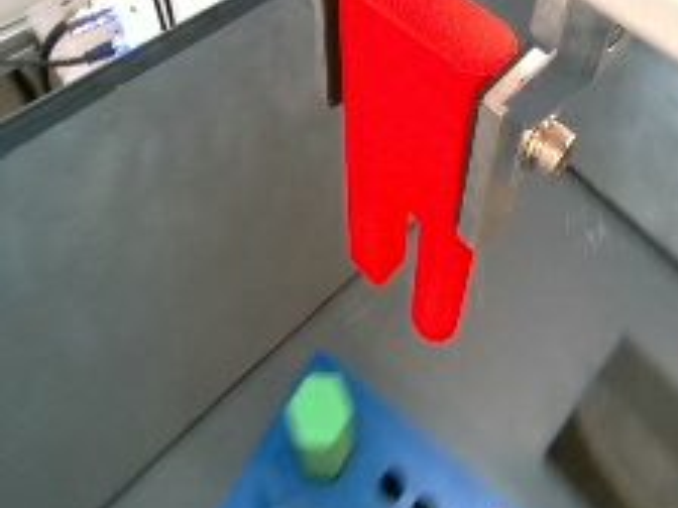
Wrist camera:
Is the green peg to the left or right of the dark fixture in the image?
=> Left.
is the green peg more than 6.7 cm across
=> No.
